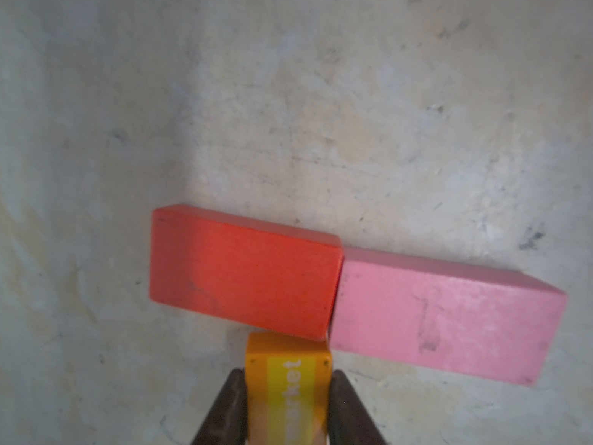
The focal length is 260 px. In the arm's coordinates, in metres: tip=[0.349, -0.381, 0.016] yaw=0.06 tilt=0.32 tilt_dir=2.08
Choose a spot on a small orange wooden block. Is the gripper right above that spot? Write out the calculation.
Small orange wooden block: pixel (287, 363)
Where the gripper would land: (278, 374)
Offset right in the image ≈ 0.005 m
Offset up in the image ≈ 0.017 m
Image right, in the arm's axes = (cos(yaw), sin(yaw)) = (cos(0.06), sin(0.06)) = (0.998, 0.060)
Image up, in the arm's axes = (-sin(yaw), cos(yaw)) = (-0.060, 0.998)
Move = offset right × image right + offset up × image up = 0.005 × (0.998, 0.060) + 0.017 × (-0.060, 0.998) = (0.004, 0.017) m
New position = tip + move = (0.349, -0.381) + (0.004, 0.017) = (0.353, -0.364) m
Length of the move = √(0.004² + 0.017²) = 0.017 m
Lined up (within 0.02 m)? 0.017 < 0.02, so yes
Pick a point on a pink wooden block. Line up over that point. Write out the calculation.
Pink wooden block: pixel (465, 319)
Where the gripper would land: (278, 374)
Offset right in the image ≈ 0.053 m
Offset up in the image ≈ 0.032 m
Image right, in the arm's axes = (cos(yaw), sin(yaw)) = (cos(0.06), sin(0.06)) = (0.998, 0.060)
Image up, in the arm's axes = (-sin(yaw), cos(yaw)) = (-0.060, 0.998)
Move = offset right × image right + offset up × image up = 0.053 × (0.998, 0.060) + 0.032 × (-0.060, 0.998) = (0.051, 0.035) m
New position = tip + move = (0.349, -0.381) + (0.051, 0.035) = (0.400, -0.346) m
Length of the move = √(0.051² + 0.035²) = 0.062 m
Already lined up (within 0.02 m)? 0.062 ≥ 0.02, so no
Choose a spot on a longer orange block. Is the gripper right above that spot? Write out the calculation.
Longer orange block: pixel (249, 271)
Where the gripper would land: (278, 374)
Offset right in the image ≈ -0.006 m
Offset up in the image ≈ 0.042 m
Image right, in the arm's axes = (cos(yaw), sin(yaw)) = (cos(0.06), sin(0.06)) = (0.998, 0.060)
Image up, in the arm's axes = (-sin(yaw), cos(yaw)) = (-0.060, 0.998)
Move = offset right × image right + offset up × image up = -0.006 × (0.998, 0.060) + 0.042 × (-0.060, 0.998) = (-0.009, 0.042) m
New position = tip + move = (0.349, -0.381) + (-0.009, 0.042) = (0.340, -0.339) m
Length of the move = √((-0.009)² + 0.042²) = 0.043 m
Lined up (within 0.02 m)? 0.043 ≥ 0.02, so no
